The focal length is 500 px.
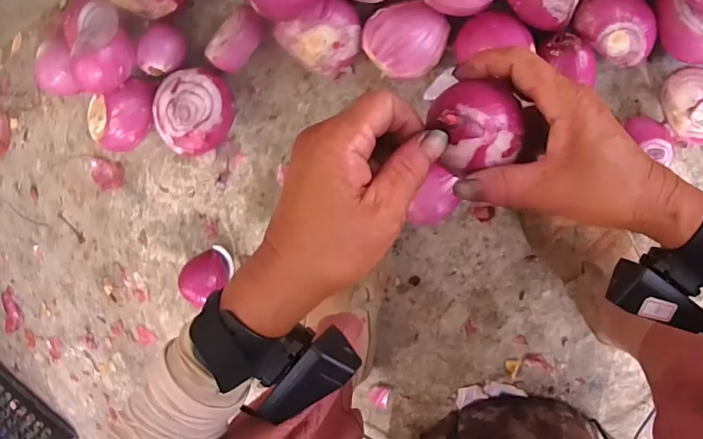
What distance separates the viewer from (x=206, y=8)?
1.585 feet

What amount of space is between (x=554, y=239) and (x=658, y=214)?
21.1cm

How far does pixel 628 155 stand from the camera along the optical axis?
233mm

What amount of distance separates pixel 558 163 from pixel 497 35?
17.9 centimetres

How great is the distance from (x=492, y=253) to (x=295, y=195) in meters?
0.316

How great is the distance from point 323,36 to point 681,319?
0.360 m

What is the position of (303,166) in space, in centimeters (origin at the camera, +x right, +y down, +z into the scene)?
(-2.4, -2.6, 24.7)

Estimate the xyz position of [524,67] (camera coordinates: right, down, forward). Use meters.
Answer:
(0.091, -0.083, 0.248)

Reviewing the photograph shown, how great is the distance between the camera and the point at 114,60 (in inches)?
16.88

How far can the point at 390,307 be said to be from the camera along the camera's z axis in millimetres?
550

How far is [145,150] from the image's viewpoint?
1.787 feet

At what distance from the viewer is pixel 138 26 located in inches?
19.34

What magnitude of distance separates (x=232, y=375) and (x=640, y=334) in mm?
332

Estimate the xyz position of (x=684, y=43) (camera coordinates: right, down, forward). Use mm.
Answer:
(289, -160, 351)

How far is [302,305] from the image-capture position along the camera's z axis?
25.4 cm

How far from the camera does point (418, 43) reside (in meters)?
0.416

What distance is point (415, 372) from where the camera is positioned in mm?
569
